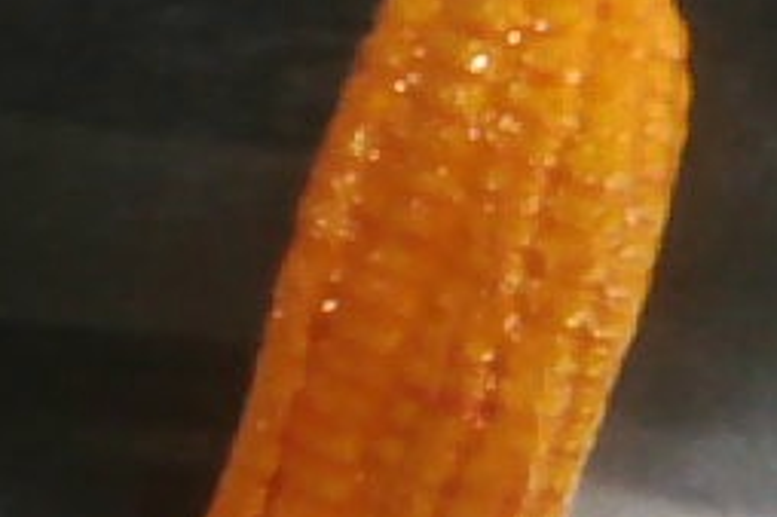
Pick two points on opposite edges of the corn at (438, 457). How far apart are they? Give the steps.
Physical size ≈ 3.7 cm
Opposite edges: (248, 398), (569, 499)
Size in pixels = √((569 − 248)² + (499 − 398)²) = 337 px
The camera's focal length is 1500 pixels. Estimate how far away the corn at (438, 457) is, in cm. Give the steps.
Distance = focal length × physical size ÷ size in pixels = 1500 × 3.7 ÷ 337 = 16.5 cm
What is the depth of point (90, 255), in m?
0.203
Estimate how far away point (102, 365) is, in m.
0.203
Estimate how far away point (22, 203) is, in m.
0.204
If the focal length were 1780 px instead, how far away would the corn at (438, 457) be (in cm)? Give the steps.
Distance = focal length × physical size ÷ size in pixels = 1780 × 3.7 ÷ 337 = 19.5 cm
